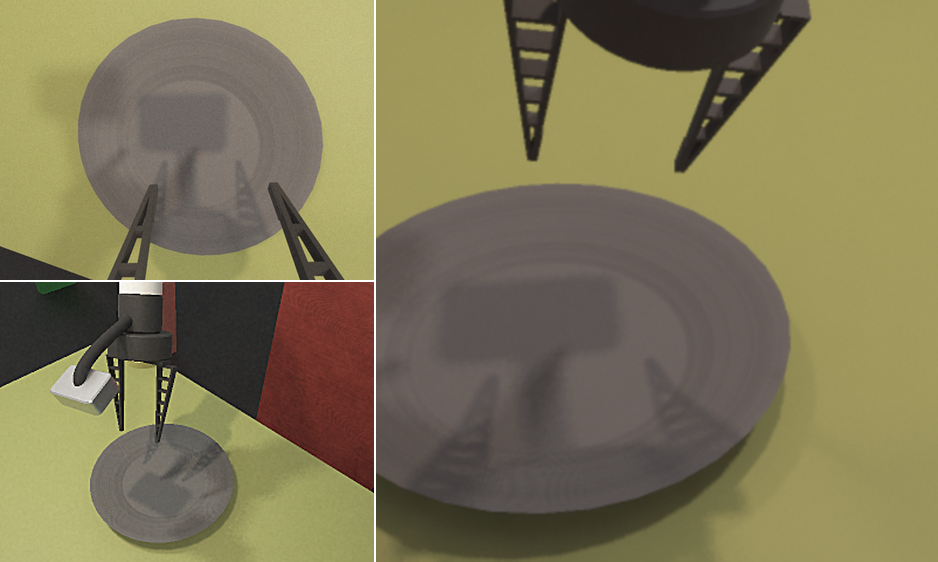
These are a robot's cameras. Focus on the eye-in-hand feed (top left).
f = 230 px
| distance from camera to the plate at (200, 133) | 9 in |
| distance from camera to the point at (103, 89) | 8 in |
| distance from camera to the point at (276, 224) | 8 in |
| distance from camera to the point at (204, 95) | 8 in |
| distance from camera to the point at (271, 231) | 9 in |
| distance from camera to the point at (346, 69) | 7 in |
